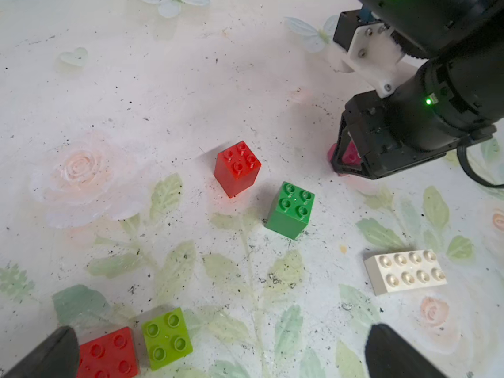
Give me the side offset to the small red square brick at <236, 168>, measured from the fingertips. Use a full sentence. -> Lining my fingers up with the small red square brick at <236, 168> takes a sideways move of 10 mm to the right.
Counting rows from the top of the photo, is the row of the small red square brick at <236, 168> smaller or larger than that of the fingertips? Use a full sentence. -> The row number is smaller for the small red square brick at <236, 168>.
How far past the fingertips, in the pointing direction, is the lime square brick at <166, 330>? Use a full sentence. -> Projected onto the approach axis, the distance from the fingertips to the lime square brick at <166, 330> comes to 87 mm.
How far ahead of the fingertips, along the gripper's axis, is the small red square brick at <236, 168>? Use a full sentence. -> Only counting the approach direction, the small red square brick at <236, 168> is forward of the fingertip plane by 189 mm.
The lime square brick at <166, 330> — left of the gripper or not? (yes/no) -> Yes.
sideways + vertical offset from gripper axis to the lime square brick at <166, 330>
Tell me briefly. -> Shift 45 mm to the left and 109 mm down.
